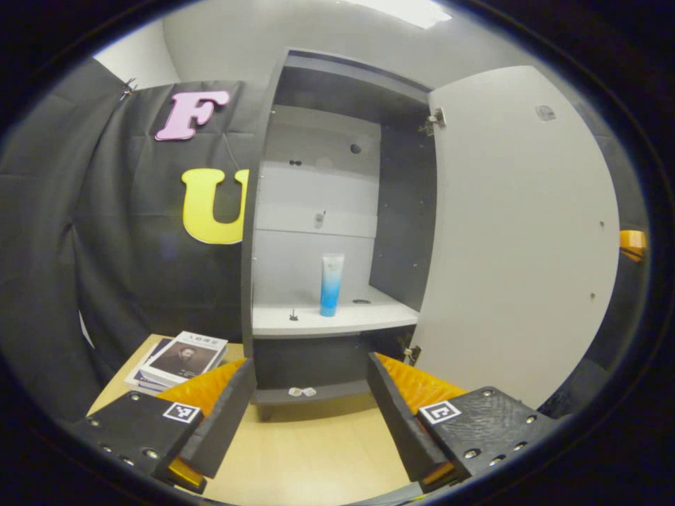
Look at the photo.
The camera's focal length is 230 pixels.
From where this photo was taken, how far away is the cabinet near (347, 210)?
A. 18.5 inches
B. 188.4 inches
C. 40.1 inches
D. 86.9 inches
A
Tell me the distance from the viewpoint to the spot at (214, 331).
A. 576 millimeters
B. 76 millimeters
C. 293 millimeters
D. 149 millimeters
A
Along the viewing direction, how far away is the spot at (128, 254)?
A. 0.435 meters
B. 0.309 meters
A
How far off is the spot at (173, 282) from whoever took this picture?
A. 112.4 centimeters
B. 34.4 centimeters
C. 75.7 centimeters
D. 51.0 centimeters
D
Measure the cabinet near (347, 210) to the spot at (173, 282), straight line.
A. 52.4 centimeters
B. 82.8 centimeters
A
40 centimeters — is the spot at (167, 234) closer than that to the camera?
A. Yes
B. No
B
